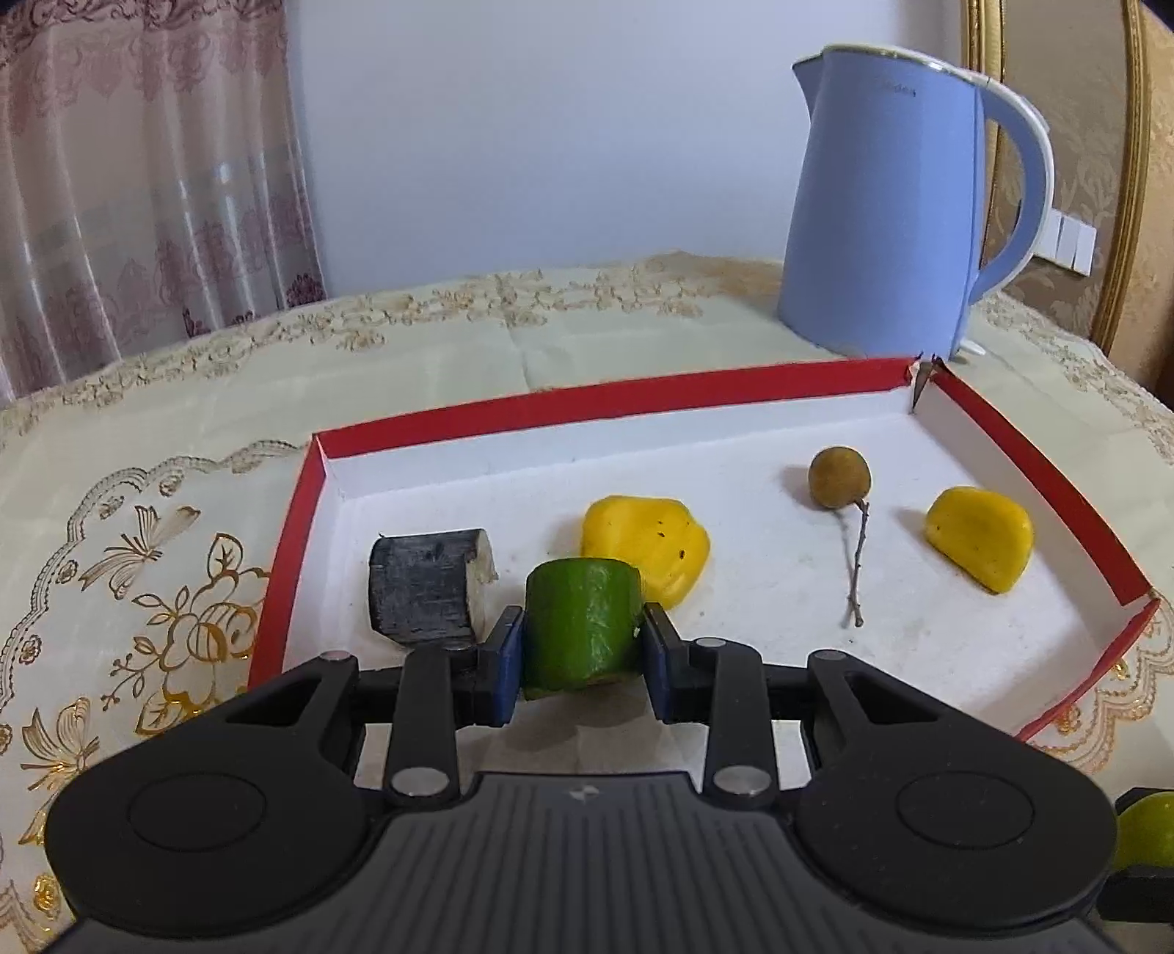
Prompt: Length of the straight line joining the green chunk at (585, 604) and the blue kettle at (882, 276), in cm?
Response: 32.3 cm

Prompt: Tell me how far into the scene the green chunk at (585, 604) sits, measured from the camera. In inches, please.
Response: 5.0 in

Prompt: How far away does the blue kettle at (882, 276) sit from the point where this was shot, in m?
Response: 0.313 m

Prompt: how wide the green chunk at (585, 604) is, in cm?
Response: 2.7 cm

